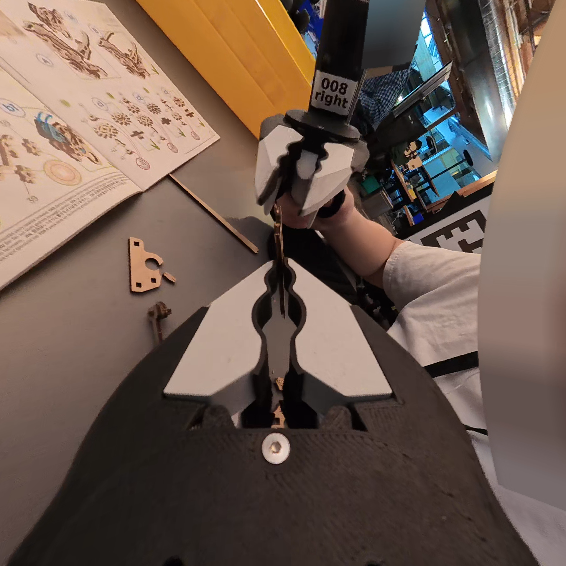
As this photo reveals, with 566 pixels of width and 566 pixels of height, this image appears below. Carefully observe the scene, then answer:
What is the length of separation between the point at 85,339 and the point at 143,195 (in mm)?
110

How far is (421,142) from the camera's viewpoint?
4.65m

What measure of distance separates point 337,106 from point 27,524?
0.33 meters

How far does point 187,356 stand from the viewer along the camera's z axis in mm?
75

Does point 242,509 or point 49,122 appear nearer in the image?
point 242,509

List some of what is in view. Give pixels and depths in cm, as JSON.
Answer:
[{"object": "flat bracket", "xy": [142, 266], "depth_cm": 15.4}, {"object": "thin wooden panel", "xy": [279, 245], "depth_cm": 12.2}, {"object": "open instruction booklet", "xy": [76, 122], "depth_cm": 15.8}, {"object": "thin wooden stick", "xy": [214, 214], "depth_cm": 22.3}, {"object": "grey table", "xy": [76, 336], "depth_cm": 11.8}]

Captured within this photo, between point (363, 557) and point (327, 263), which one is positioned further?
point (327, 263)

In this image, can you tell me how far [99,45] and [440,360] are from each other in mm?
473

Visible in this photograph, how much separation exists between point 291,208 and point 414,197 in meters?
4.83

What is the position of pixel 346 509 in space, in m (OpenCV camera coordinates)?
(0.011, 0.040, 0.042)

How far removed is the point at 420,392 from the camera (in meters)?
0.06

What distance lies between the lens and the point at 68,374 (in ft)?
0.36

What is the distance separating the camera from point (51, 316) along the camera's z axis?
114 millimetres

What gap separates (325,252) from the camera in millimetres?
341

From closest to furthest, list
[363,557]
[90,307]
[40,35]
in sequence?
1. [363,557]
2. [90,307]
3. [40,35]

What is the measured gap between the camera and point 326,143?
196mm

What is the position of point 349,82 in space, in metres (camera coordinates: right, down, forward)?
(0.059, -0.178, 0.211)

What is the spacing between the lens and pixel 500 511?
0.04 meters
